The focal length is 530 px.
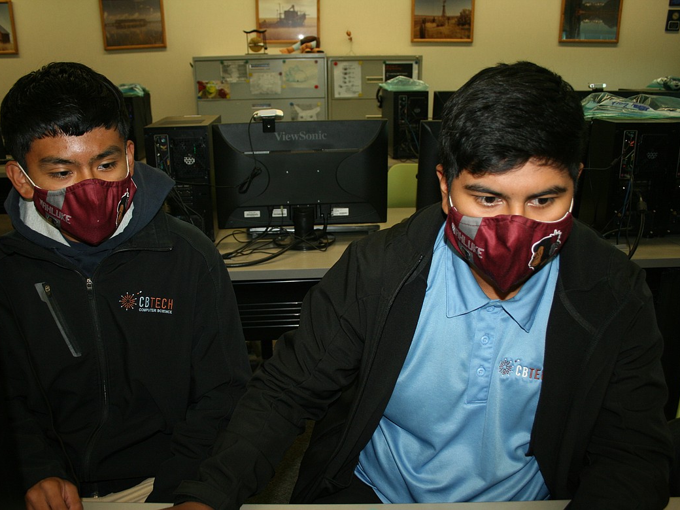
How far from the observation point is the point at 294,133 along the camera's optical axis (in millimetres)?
2077

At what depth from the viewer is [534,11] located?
5.69 meters

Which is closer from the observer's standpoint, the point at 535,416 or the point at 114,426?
the point at 535,416

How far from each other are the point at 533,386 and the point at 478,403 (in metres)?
0.11

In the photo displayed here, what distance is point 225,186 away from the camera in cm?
208

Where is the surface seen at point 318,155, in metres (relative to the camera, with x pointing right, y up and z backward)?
(-0.08, 0.39, -2.10)

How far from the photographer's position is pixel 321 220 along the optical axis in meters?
2.23

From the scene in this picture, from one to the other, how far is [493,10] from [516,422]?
220 inches

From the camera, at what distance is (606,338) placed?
96cm

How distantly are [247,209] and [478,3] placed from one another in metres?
4.61

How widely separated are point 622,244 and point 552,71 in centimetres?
146

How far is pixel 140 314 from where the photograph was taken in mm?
1220

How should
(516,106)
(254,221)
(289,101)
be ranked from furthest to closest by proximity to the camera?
(289,101) → (254,221) → (516,106)

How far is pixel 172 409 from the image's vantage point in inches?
49.3

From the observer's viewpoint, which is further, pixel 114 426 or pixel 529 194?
pixel 114 426

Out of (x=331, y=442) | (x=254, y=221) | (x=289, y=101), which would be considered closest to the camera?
(x=331, y=442)

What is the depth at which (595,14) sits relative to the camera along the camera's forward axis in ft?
18.6

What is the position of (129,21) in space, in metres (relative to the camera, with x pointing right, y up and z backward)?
(-2.19, 2.43, -5.49)

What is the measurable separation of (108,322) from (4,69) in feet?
18.8

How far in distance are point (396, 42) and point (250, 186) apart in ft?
13.8

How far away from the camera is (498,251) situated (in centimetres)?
98

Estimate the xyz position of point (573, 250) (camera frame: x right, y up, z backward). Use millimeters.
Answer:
(446, 8, -1038)
